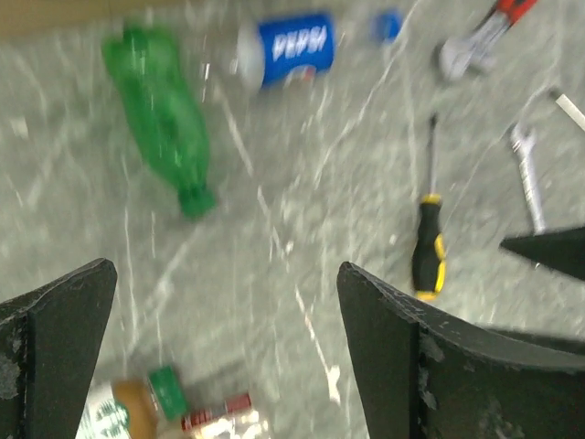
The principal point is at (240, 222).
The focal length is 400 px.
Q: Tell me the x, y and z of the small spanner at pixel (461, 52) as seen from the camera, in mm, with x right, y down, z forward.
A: 247, -190, 438
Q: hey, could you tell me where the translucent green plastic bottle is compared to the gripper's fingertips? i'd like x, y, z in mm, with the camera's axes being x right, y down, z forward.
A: -72, -146, 158
